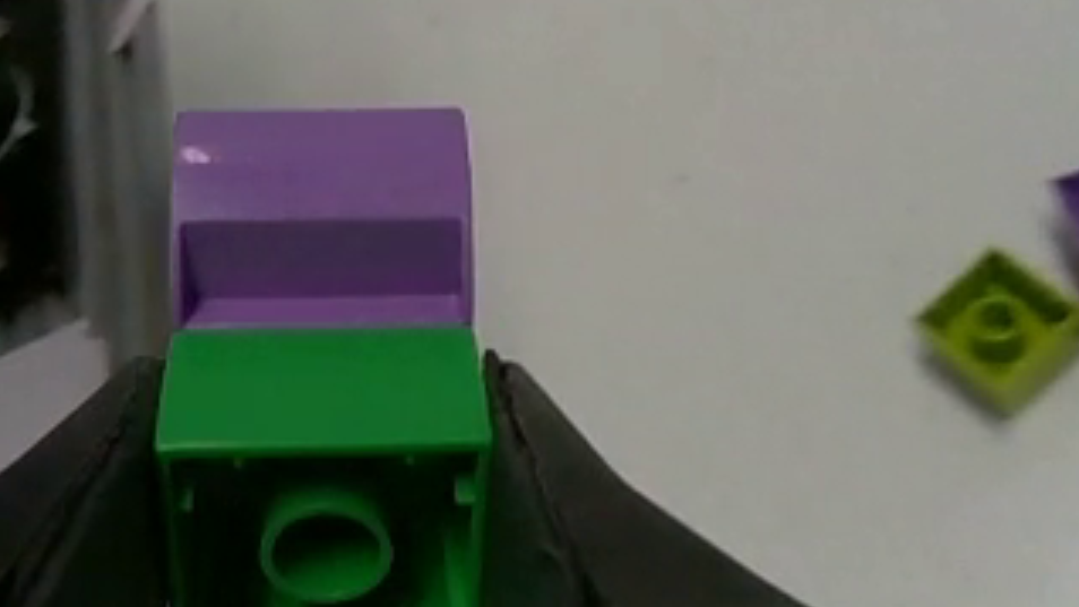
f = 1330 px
Depth comparison of the purple brick at (310, 218) and the small green plastic brick at (1006, 330): the farther is the small green plastic brick.
The small green plastic brick at (1006, 330) is roughly 3.6 cm across.
The purple brick at (310, 218) is roughly 3.1 cm across.
The square green four-stud brick at (317, 449) is at a depth of 12.3 cm.
